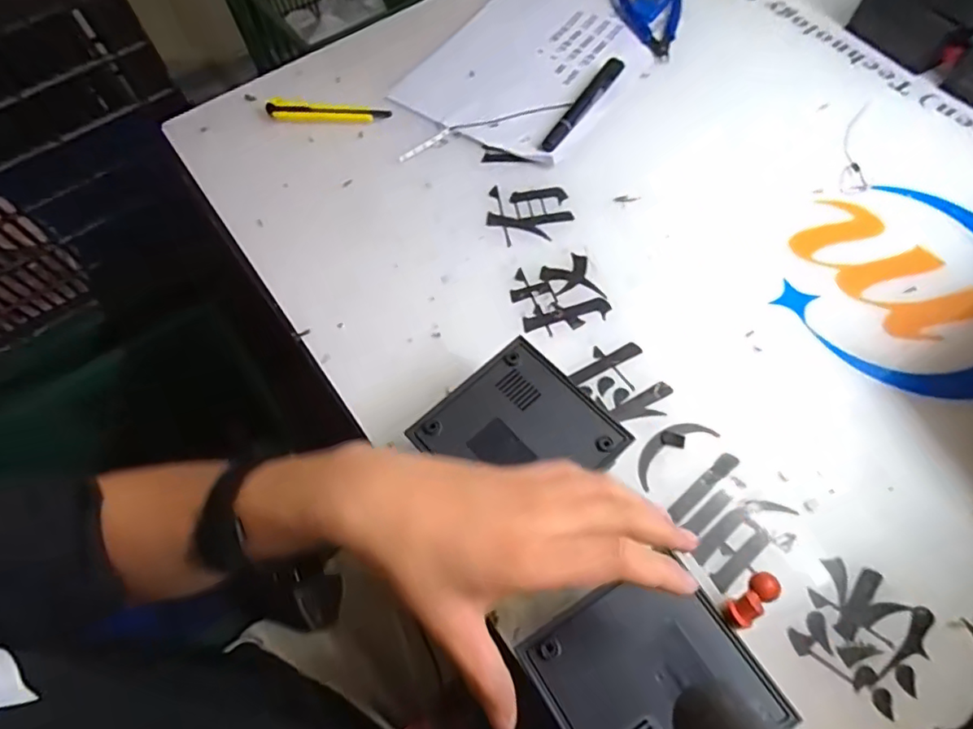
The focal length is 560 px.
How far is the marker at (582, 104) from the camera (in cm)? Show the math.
Opposite edges: (620, 60), (545, 151)
Real size across the line of sight ≈ 12.1 cm
Size in the image = √((620 - 545)² + (151 - 60)²) = 118 px
Depth = focal length · real size / size in the image = 560 · 12.1 / 118 = 57.4 cm
